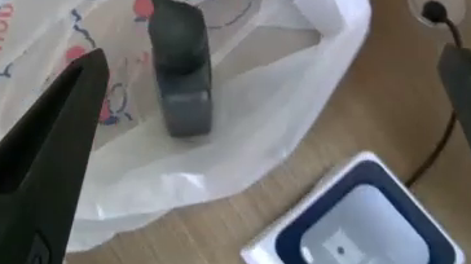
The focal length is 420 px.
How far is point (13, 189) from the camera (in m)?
0.081
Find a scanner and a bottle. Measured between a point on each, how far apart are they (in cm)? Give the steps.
Scanner: at (356, 246), depth: about 27.1 cm
Bottle: at (177, 71), depth: about 26.3 cm
Offset across the image: about 15.9 cm
Depth offset = 27.1 - 26.3 = 0.8 cm
Straight-line distance = sqrt(offset across the image^2 + depth offset^2) = sqrt(15.9^2 + 0.8^2) = 15.9 cm
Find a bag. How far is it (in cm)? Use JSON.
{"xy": [20, 20], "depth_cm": 29.1}
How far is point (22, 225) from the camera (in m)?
0.071
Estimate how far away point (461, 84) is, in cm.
11.0
